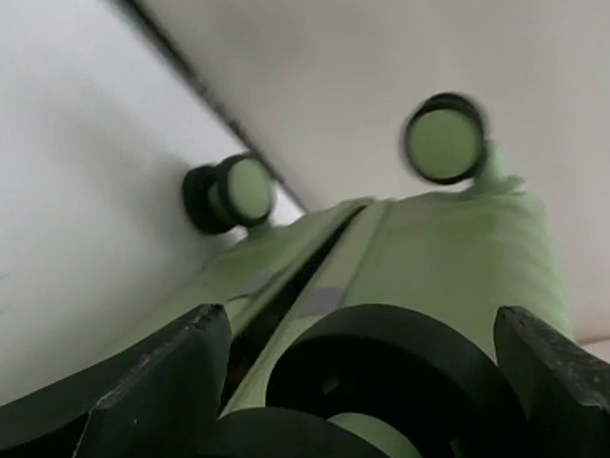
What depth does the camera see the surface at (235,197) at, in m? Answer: approximately 0.440 m
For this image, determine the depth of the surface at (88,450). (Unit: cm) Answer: approximately 8.1 cm
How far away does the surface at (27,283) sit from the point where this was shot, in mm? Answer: approximately 343 mm
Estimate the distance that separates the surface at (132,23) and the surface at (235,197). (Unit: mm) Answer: approximately 151 mm
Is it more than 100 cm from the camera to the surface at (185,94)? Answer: no
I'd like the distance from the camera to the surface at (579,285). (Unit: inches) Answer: approximately 31.9 in
